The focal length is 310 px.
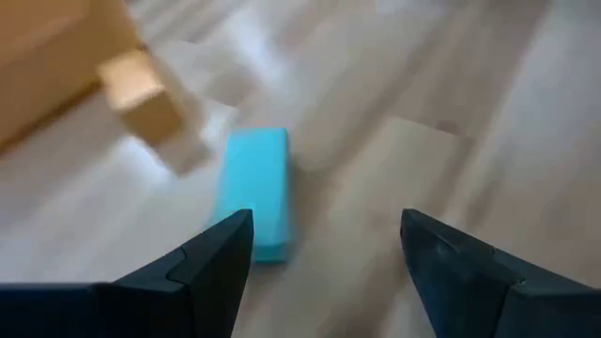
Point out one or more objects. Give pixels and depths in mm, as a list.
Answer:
- oblong teal block (255,189): 128 mm

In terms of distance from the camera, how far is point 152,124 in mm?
180

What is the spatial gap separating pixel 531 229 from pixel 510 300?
2.66 inches

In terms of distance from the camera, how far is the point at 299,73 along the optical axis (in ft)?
0.647

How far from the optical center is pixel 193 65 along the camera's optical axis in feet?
0.768

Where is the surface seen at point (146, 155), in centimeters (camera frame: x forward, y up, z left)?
(18.6, 1.0, 9.5)

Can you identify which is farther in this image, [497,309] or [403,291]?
[403,291]

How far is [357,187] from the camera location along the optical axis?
0.138 meters

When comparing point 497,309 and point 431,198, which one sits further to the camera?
point 431,198

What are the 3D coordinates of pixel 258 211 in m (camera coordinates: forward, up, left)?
(0.122, -0.016, 0.017)

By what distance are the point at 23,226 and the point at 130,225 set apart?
7.5cm

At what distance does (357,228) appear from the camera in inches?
5.01

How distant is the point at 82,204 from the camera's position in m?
0.175

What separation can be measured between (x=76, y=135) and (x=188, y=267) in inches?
8.27

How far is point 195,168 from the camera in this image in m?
0.170

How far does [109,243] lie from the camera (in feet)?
0.502

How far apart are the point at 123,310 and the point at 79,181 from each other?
18.6 cm
